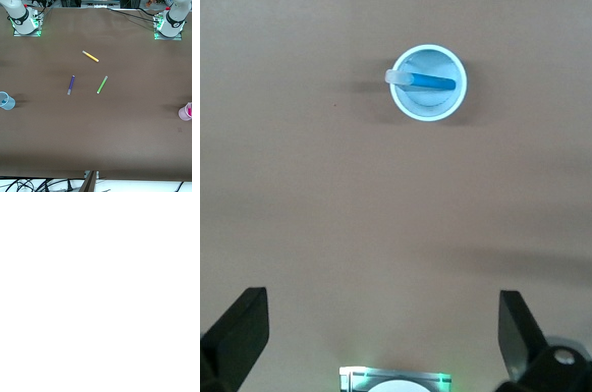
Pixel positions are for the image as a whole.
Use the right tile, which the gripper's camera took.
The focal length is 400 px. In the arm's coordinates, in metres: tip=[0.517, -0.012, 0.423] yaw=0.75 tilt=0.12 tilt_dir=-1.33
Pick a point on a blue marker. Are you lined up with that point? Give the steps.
Blue marker: pixel (426, 81)
Spot straight below the gripper: (420, 132)
Error right in the image ≈ 0.011 m
Error up in the image ≈ 0.075 m
Image right, in the arm's axes = (cos(yaw), sin(yaw)) = (cos(0.75), sin(0.75)) = (0.732, 0.682)
Image up, in the arm's axes = (-sin(yaw), cos(yaw)) = (-0.682, 0.732)
Move = error right * image right + error up * image up = 0.011 * (0.732, 0.682) + 0.075 * (-0.682, 0.732) = (-0.043, 0.062) m
Goal = tip + move = (0.517, -0.012) + (-0.043, 0.062) = (0.474, 0.050) m
Length of the move = sqrt((-0.043)^2 + 0.062^2) = 0.075 m
Lined up (within 0.02 m)? 0.075 >= 0.02, so no
